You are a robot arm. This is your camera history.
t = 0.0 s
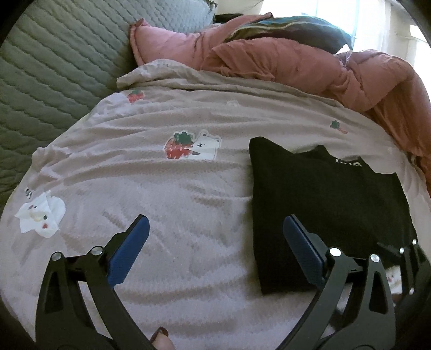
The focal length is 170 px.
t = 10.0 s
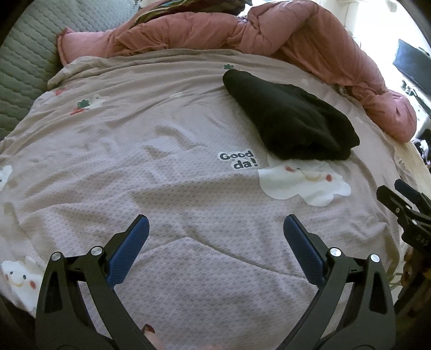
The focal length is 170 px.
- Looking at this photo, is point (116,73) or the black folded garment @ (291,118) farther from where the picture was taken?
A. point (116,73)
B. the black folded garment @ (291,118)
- A
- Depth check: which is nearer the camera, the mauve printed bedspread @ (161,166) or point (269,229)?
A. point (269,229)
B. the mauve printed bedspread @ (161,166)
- A
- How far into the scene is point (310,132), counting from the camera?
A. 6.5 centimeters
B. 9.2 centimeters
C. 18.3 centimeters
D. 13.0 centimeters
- C
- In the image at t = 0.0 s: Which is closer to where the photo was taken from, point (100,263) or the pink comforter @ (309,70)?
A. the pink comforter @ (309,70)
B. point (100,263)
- B
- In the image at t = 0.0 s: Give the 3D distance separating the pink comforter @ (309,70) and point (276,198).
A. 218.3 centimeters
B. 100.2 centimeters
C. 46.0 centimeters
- C
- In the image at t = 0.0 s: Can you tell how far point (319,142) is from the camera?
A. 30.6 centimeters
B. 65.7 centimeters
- A
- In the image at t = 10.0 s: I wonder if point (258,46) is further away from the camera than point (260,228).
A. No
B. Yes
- B
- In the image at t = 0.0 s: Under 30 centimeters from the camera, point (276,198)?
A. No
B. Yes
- B
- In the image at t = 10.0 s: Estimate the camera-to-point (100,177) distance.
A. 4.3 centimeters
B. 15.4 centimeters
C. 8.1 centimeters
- B
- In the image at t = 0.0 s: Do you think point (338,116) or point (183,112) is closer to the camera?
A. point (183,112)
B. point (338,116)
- A
